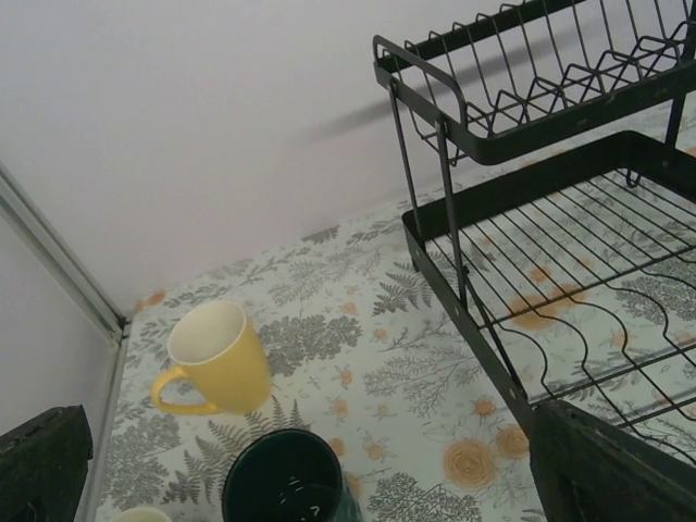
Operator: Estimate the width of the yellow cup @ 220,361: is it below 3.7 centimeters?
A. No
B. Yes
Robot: A.
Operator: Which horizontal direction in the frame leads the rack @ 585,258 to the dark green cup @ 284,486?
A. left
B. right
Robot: A.
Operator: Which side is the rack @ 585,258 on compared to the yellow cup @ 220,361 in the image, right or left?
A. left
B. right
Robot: B.
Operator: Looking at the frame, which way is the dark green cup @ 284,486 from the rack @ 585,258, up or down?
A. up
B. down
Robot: B.
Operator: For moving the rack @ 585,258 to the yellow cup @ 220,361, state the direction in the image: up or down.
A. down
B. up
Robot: A.
